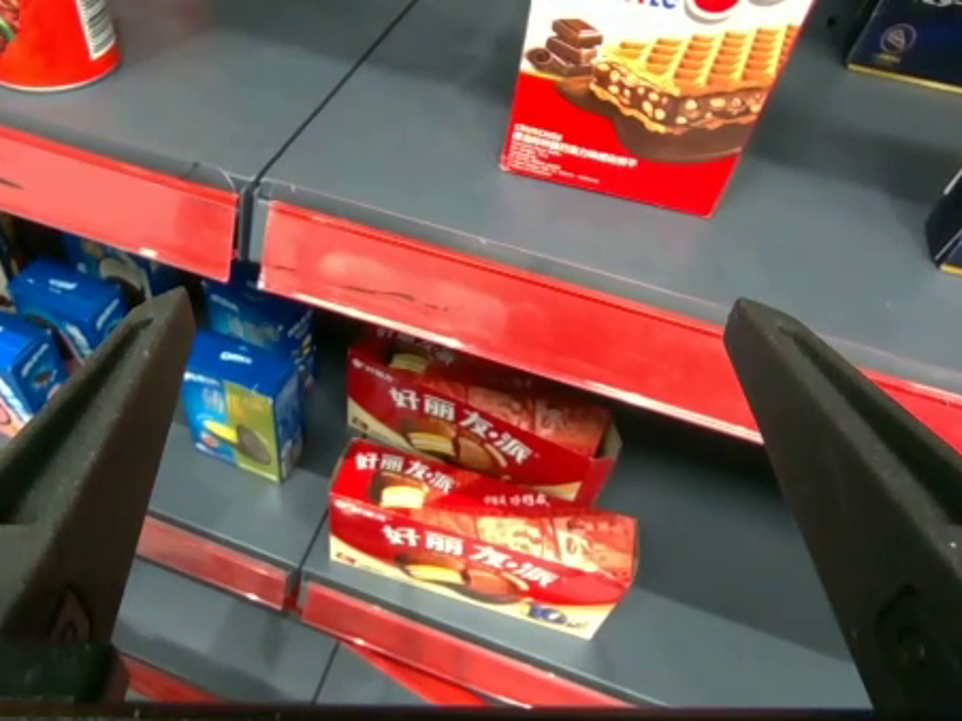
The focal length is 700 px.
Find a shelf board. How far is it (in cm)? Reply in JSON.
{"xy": [530, 269], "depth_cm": 29.7}
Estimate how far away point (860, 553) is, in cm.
8.7
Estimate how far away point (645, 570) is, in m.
0.640
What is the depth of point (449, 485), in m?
0.554
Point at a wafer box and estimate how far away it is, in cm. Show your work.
Location: (662, 28)
Endpoints: (526, 39), (773, 85)
Apparent size = √((773 − 526)² + (85 − 39)²) = 251 px
Actual size ≈ 9.8 cm
Depth = focal length × actual size / apparent size = 700 × 9.8 / 251 = 27.3 cm
